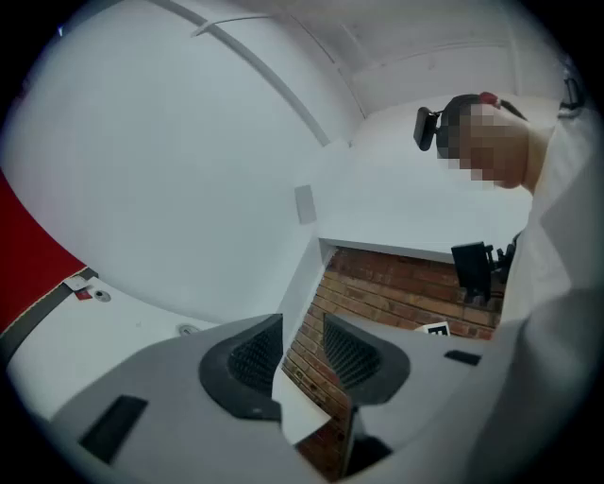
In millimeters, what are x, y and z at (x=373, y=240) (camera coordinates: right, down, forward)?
(326, -12, 626)

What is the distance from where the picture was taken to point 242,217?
69.0 centimetres

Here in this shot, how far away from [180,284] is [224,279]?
214 mm

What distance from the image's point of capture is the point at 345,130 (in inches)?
40.02

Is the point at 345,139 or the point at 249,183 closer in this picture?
the point at 249,183

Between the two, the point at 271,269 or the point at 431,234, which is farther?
the point at 271,269

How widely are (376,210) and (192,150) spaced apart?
3.056 ft

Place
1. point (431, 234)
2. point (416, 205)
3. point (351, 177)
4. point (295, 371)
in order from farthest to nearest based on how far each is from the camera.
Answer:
point (351, 177), point (295, 371), point (416, 205), point (431, 234)

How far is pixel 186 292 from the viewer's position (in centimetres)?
54.7

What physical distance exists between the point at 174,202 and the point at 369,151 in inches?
49.76

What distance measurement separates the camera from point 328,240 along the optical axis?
0.803 m

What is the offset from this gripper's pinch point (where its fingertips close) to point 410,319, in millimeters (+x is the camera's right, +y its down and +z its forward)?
(455, 277, 380)

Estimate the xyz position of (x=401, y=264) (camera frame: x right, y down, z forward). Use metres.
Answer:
(0.484, 0.104, 0.618)

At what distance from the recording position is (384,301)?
599 mm

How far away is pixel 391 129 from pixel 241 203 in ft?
4.384

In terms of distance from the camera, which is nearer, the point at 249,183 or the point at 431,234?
the point at 431,234

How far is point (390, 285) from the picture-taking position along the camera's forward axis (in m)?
0.612

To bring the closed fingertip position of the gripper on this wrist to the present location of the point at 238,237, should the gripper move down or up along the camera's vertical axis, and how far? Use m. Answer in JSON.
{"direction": "up", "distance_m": 0.081}

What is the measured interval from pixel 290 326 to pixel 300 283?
288 millimetres

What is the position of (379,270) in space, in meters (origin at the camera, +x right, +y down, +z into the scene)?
(0.396, 0.144, 0.679)

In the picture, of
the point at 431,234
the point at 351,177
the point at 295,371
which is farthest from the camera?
the point at 351,177

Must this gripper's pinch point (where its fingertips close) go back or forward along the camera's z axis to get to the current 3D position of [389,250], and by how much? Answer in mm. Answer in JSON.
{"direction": "forward", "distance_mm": 499}

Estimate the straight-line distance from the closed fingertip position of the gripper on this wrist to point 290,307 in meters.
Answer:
0.748

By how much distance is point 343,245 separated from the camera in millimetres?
777

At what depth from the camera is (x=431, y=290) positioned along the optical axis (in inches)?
18.94

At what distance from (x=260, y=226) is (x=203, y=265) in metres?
0.358

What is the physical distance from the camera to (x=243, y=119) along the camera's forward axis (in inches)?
22.73
